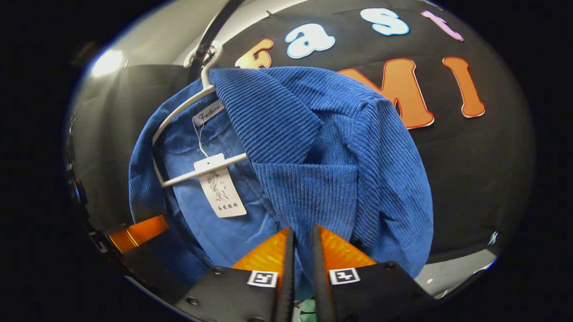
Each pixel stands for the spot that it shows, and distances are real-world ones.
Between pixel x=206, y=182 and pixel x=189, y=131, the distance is 8.1 centimetres.
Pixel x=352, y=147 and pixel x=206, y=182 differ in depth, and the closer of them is pixel x=352, y=147.
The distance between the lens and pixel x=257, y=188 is 19.0 centimetres.
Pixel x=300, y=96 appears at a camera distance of 14.1 centimetres.
